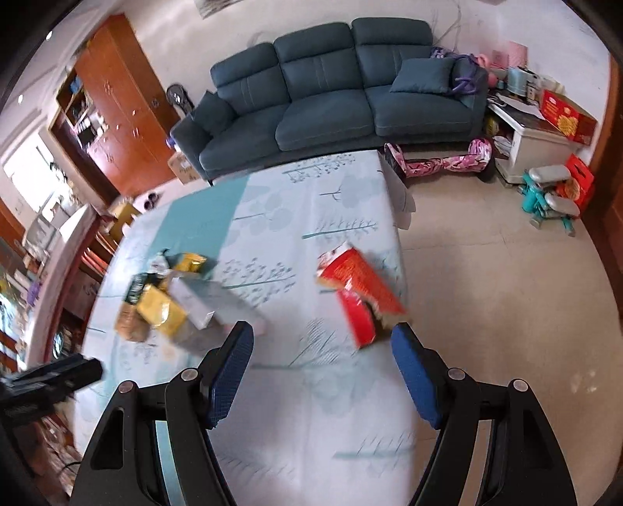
- does the camera sit more than 260 centimetres from the spot at pixel (217,117)
(Y/N)
- N
- does the camera sit more than 64 centimetres from the spot at pixel (190,127)
(Y/N)
- Y
- does the camera sit more than 10 centimetres from the spot at pixel (125,353)
(Y/N)
- Y
- does the camera sit more than 60 centimetres from the spot at pixel (453,168)
(Y/N)
- Y
- does the camera sit more than 51 centimetres from the spot at pixel (420,232)
(Y/N)
- Y
- does the camera sit more than 30 centimetres from the spot at pixel (366,459)
(Y/N)
- N
- Depth to the spot at pixel (398,150), please.
- ~117.6 centimetres
- Give the 3D distance separating the spot at pixel (217,117) and the spot at pixel (366,459).
- ~205.5 centimetres
